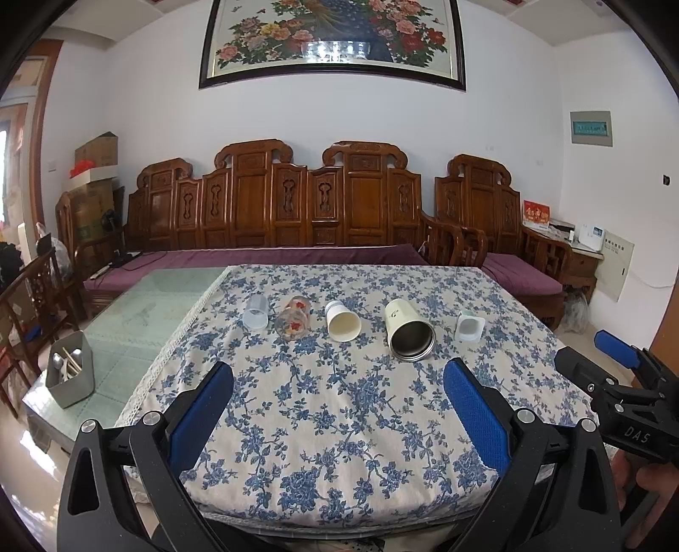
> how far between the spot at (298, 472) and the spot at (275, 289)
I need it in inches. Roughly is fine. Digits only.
22
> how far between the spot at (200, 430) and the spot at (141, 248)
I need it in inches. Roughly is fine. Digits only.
81
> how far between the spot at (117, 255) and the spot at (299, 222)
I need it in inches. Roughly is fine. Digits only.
54
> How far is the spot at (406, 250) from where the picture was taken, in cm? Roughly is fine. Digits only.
147
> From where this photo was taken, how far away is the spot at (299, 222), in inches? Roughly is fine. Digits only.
60
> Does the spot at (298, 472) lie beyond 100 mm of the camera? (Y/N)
Y
